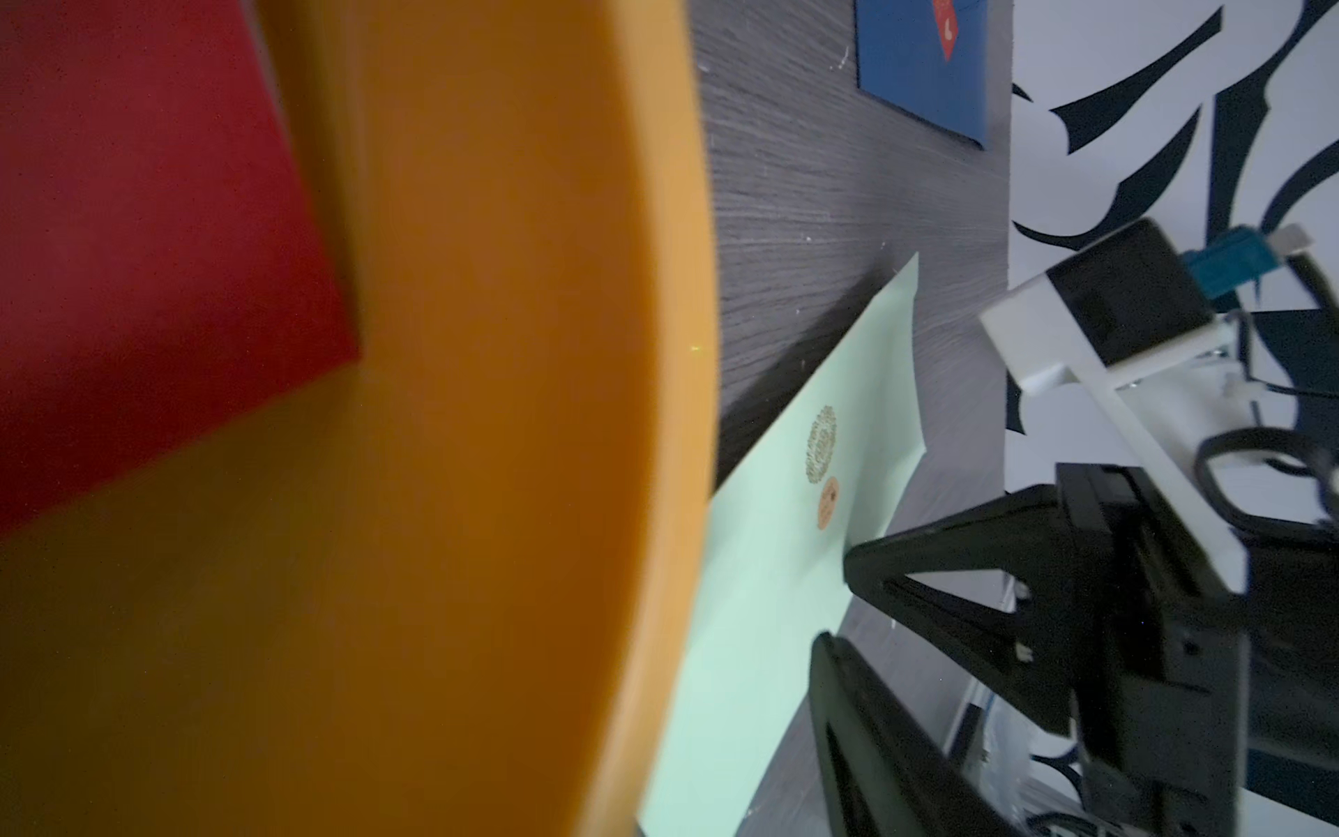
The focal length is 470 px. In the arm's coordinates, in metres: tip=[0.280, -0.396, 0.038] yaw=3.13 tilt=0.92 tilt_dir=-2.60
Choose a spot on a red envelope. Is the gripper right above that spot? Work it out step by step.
Red envelope: at (174, 306)
Spot straight below the gripper: (614, 634)
Offset right in the image ≈ -0.068 m
Offset up in the image ≈ 0.063 m
Image right, in the arm's axes = (cos(yaw), sin(yaw)) = (cos(3.13), sin(3.13)) = (-1.000, 0.012)
Image up, in the arm's axes = (-sin(yaw), cos(yaw)) = (-0.012, -1.000)
Move = offset right × image right + offset up × image up = -0.068 × (-1.000, 0.012) + 0.063 × (-0.012, -1.000) = (0.067, -0.064) m
Goal = tip + move = (0.280, -0.396) + (0.067, -0.064) = (0.347, -0.460) m
Distance to move = √(0.067² + (-0.064)²) = 0.093 m
Lined up (within 0.02 m)? 0.093 ≥ 0.02, so no
